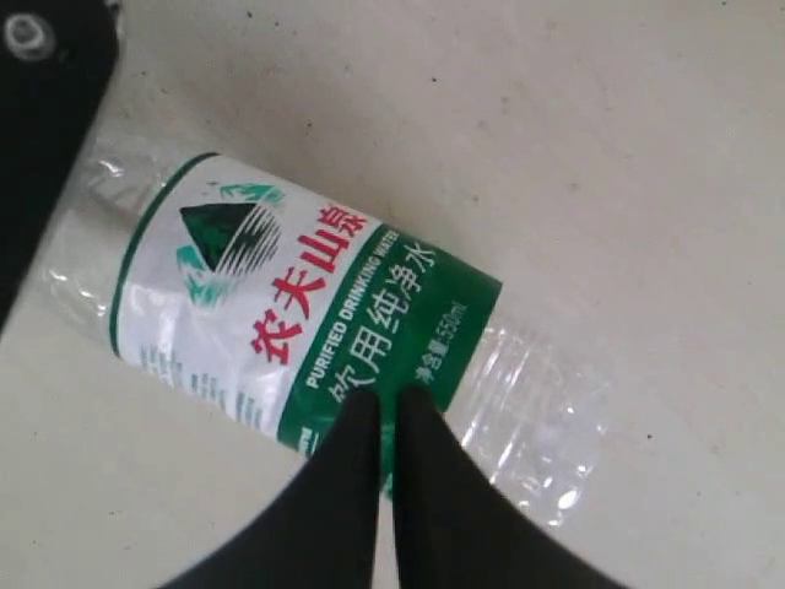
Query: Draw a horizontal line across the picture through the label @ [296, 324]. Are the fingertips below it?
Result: yes
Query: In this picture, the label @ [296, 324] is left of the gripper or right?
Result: left
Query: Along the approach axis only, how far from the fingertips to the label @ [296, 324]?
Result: 4.7cm
